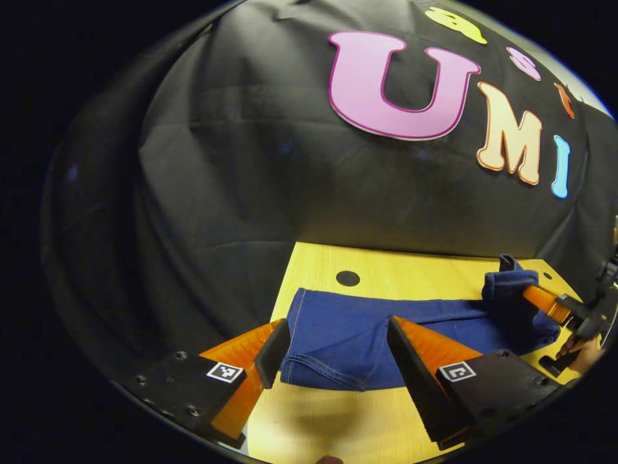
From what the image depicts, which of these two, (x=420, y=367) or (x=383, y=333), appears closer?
(x=420, y=367)

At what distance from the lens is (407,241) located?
0.511 metres

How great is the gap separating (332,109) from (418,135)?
18.2cm

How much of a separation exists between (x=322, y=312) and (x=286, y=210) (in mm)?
282

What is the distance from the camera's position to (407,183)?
0.407 metres

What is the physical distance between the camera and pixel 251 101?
331 mm

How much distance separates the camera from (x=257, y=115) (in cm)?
35.1

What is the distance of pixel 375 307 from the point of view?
350 millimetres

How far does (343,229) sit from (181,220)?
431 mm

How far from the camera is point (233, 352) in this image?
3.61 inches

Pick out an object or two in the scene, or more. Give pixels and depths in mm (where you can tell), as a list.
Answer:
- table (328, 425)
- jeans (341, 341): 275 mm

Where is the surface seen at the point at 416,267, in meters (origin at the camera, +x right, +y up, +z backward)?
(0.286, -0.110, -0.490)

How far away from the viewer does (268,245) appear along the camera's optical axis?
564mm

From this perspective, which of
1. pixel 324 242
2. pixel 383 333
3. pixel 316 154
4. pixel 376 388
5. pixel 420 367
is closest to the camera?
pixel 420 367

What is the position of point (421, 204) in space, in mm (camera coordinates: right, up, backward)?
(266, 76, -433)

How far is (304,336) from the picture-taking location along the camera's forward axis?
0.941 feet

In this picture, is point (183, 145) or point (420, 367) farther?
point (183, 145)

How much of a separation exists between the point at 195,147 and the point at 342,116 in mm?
329
